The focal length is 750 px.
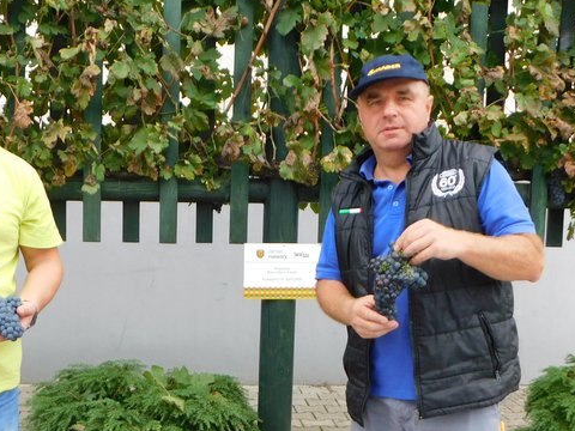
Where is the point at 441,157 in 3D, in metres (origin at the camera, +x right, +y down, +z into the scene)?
(0.46, -0.17, 2.35)

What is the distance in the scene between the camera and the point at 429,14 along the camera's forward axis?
11.5 feet

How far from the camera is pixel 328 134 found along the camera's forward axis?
354 cm

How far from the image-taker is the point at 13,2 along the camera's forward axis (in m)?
3.32

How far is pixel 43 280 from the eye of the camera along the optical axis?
2365 mm

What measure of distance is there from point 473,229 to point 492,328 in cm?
30

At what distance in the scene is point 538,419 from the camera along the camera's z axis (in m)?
3.98

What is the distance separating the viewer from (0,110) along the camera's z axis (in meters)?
3.37

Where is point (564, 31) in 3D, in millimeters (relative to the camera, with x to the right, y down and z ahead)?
(1283, -844, 3752)

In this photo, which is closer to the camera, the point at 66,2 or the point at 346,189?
the point at 346,189

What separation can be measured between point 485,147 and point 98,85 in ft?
5.84

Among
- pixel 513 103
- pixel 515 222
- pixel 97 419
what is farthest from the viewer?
pixel 513 103

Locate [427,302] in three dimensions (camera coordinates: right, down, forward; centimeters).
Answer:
(41, 26, 226)

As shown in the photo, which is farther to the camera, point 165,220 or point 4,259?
point 165,220

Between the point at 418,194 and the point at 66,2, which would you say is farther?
the point at 66,2

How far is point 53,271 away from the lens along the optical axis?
7.89 feet

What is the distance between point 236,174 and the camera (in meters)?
3.52

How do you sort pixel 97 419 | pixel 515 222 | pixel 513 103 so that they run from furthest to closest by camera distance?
pixel 513 103 → pixel 97 419 → pixel 515 222

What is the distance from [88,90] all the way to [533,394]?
280cm

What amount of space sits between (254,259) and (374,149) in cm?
117

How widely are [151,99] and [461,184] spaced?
160 centimetres

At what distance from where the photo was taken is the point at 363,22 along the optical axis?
3445mm

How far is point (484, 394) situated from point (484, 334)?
0.18 meters
